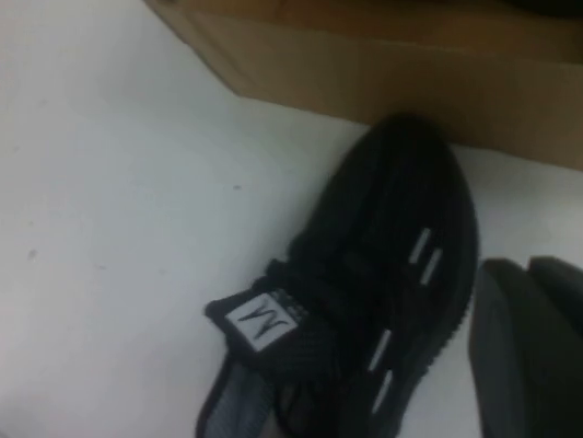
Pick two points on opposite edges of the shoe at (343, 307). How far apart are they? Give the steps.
Real size: about 10.3 cm
Endpoints: (288, 257), (419, 378)
Size in the image = sqrt((419 - 288)^2 + (378 - 257)^2) = 178 px
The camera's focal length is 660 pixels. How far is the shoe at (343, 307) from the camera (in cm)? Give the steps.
Distance = focal length * real size / size in the image = 660 * 10.3 / 178 = 38.2 cm
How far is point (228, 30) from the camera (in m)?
0.408
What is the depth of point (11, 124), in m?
0.643
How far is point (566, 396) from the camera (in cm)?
7.6
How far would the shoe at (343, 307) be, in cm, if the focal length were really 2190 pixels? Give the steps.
Distance = focal length * real size / size in the image = 2190 * 10.3 / 178 = 126.7 cm
